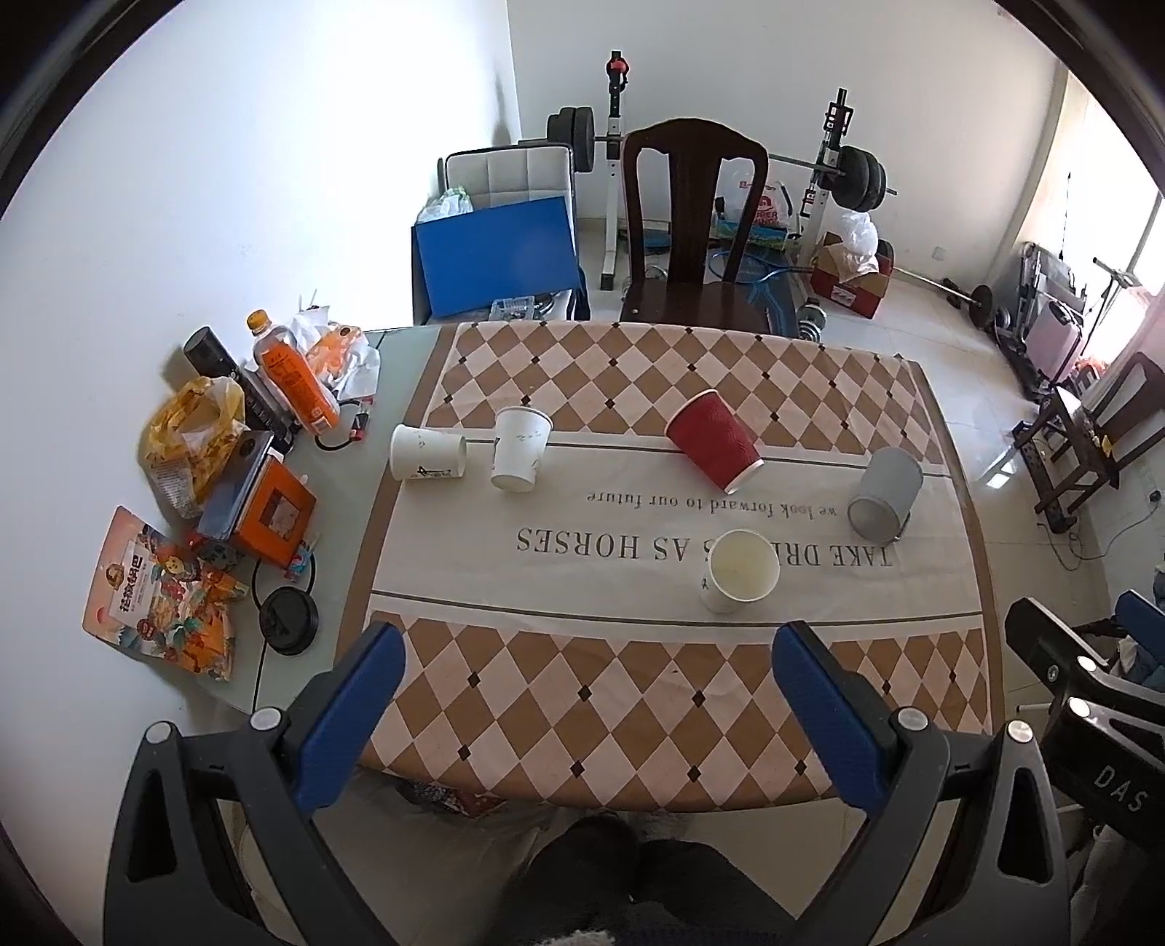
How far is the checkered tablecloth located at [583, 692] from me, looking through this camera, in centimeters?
About 44.4cm.
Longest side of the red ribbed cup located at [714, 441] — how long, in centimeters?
About 11.7cm.
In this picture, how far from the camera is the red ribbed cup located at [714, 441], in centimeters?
About 51.5cm.
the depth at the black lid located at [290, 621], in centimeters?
About 46.0cm.
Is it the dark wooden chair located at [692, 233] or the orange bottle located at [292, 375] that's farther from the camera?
The dark wooden chair.
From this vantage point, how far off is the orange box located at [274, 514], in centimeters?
About 48.0cm.
